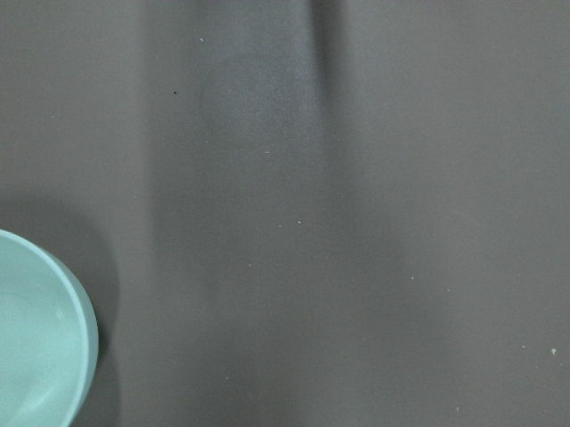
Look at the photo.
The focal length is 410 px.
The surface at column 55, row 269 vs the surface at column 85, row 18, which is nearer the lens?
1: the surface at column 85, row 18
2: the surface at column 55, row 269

2

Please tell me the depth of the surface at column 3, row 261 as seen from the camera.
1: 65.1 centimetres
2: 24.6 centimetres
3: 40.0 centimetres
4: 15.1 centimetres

2

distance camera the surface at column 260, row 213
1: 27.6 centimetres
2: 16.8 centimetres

1

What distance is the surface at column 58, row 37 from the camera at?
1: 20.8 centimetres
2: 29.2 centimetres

2

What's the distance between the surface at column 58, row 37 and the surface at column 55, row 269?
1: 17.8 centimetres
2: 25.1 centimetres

1

